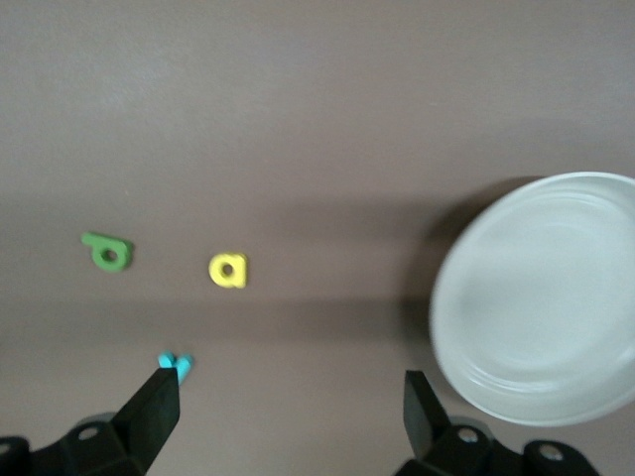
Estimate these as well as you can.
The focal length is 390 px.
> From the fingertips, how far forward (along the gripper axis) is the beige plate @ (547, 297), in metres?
0.132 m
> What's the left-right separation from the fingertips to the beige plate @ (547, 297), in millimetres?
189 mm to the right
